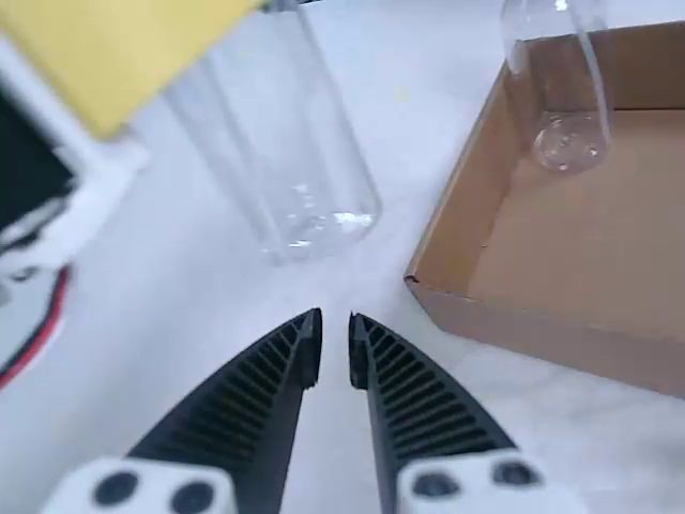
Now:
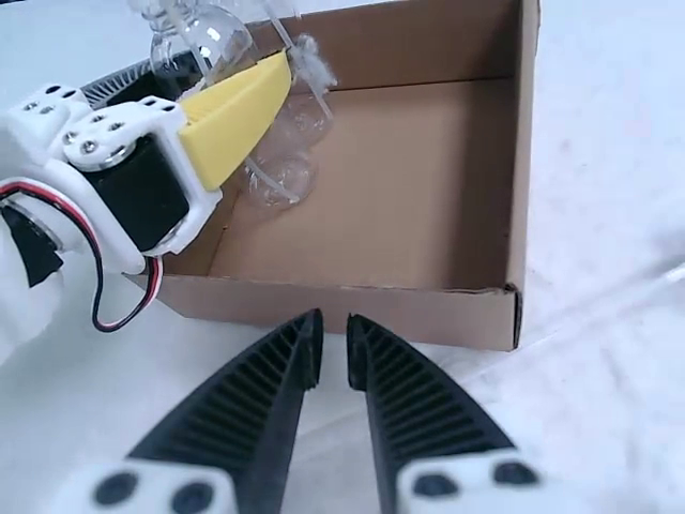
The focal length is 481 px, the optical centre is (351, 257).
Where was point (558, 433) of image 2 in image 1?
out of view
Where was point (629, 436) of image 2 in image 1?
out of view
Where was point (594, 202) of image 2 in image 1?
out of view
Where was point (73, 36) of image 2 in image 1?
[321, 41]
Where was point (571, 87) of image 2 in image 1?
out of view
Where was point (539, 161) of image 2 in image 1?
out of view
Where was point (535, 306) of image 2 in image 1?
out of view
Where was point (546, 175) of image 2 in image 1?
out of view
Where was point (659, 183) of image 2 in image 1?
out of view
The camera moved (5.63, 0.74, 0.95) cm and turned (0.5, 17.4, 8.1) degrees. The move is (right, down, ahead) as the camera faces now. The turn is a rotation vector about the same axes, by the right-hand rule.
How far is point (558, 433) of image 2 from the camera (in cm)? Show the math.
Same point in image 1: out of view, so can't triangulate
Depth ~ 18.8 cm
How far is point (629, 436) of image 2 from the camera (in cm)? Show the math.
Same point in image 1: out of view, so can't triangulate
Depth ~ 18.4 cm
